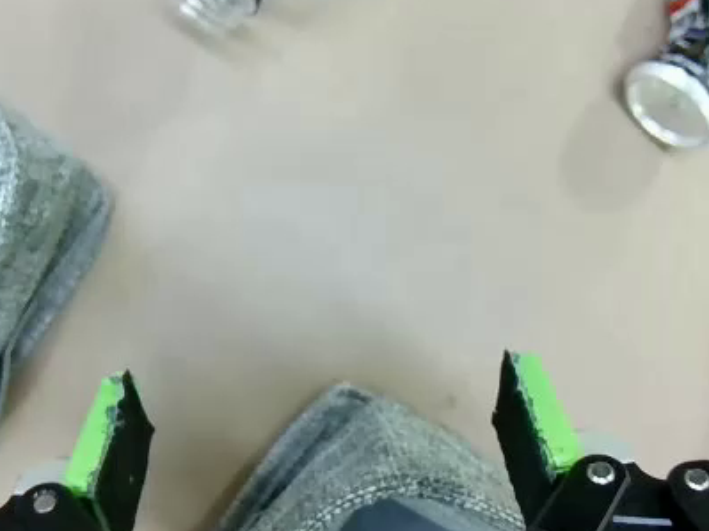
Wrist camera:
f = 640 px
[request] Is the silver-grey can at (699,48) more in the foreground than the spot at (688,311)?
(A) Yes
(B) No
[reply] (A)
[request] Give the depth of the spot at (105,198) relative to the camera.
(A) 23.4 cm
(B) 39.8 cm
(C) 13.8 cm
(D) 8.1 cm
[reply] (A)
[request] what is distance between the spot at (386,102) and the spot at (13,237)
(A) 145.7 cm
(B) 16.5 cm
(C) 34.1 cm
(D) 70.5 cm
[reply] (B)
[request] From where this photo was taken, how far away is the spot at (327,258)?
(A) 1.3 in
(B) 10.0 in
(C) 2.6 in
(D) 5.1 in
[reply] (B)
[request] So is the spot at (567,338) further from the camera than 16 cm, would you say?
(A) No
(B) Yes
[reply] (B)
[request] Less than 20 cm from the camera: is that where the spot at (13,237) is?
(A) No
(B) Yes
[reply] (B)
